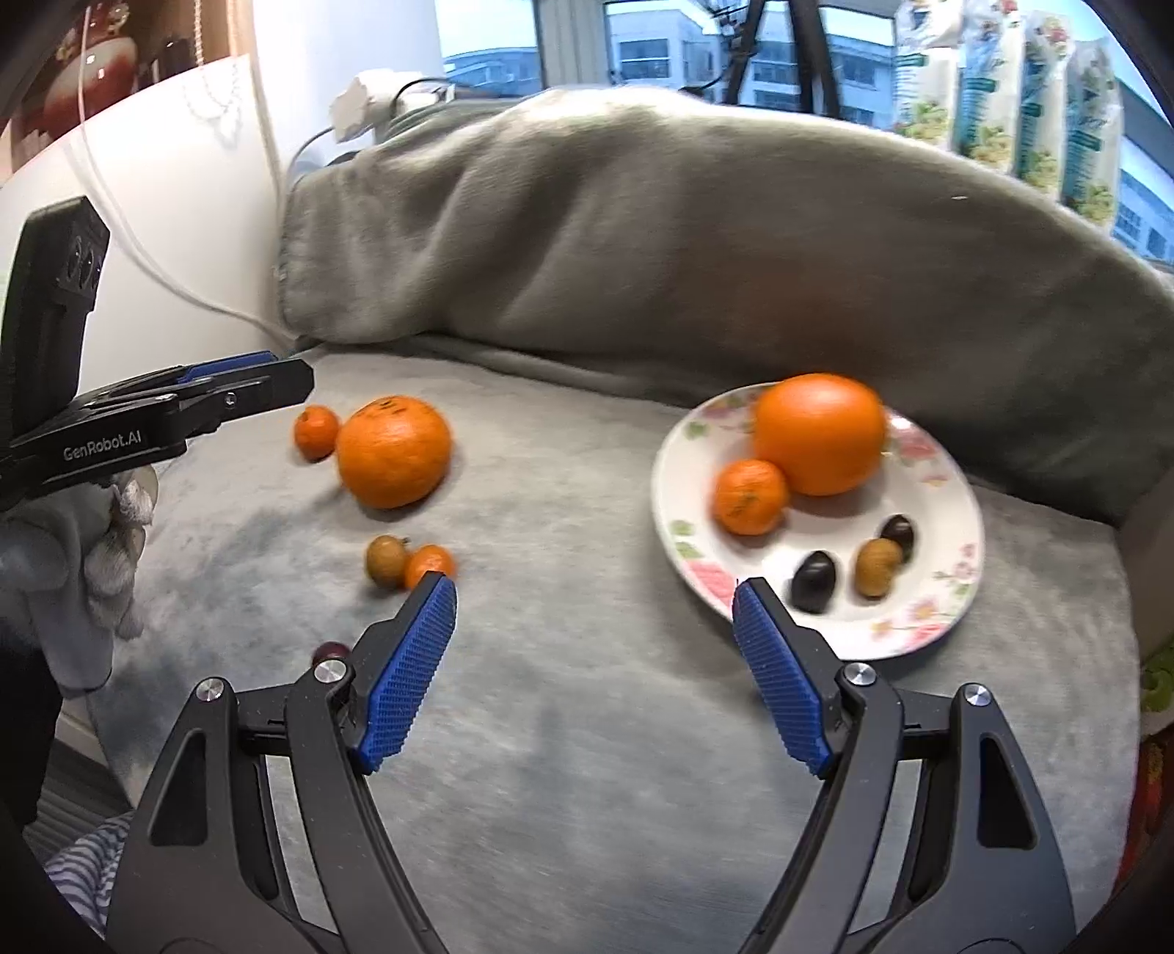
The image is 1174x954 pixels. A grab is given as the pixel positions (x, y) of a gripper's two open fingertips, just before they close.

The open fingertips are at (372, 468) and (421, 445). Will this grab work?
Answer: No

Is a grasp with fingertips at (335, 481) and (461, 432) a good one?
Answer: Yes

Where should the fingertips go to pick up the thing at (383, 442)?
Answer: [[333, 485], [462, 429]]

